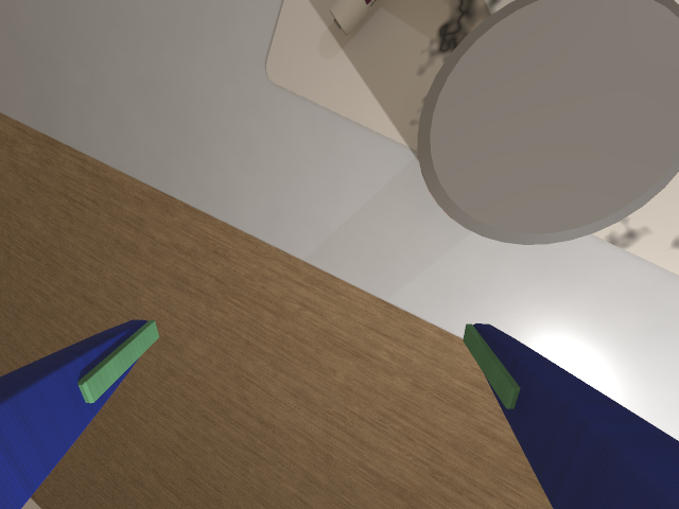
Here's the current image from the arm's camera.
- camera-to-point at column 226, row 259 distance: 1157 mm
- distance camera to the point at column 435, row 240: 206 mm
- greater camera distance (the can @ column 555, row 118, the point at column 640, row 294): The point at column 640, row 294
